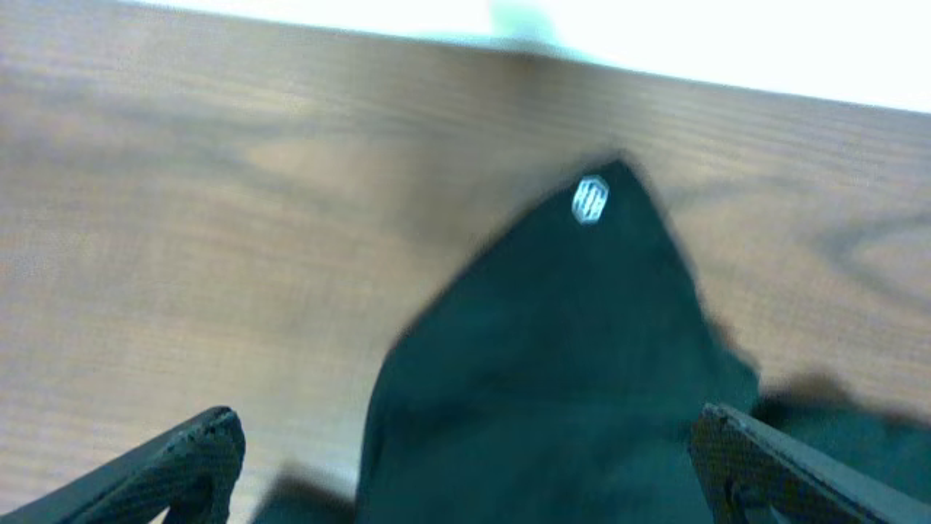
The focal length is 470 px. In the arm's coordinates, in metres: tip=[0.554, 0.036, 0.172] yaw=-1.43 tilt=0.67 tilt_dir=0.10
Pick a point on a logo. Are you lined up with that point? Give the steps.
Logo: at (589, 198)
Spot straight below the gripper: (457, 387)
Error right in the picture ≈ 0.075 m
Error up in the picture ≈ 0.108 m
Picture right, in the arm's axes = (cos(yaw), sin(yaw)) = (cos(-1.43), sin(-1.43)) = (0.140, -0.990)
Picture up, in the arm's axes = (-sin(yaw), cos(yaw)) = (0.990, 0.140)
Move = error right * picture right + error up * picture up = 0.075 * (0.140, -0.990) + 0.108 * (0.990, 0.140) = (0.117, -0.059) m
New position = tip + move = (0.554, 0.036) + (0.117, -0.059) = (0.671, -0.023) m
Length of the move = sqrt(0.117^2 + (-0.059)^2) = 0.131 m
Lined up (within 0.02 m)? 0.131 >= 0.02, so no
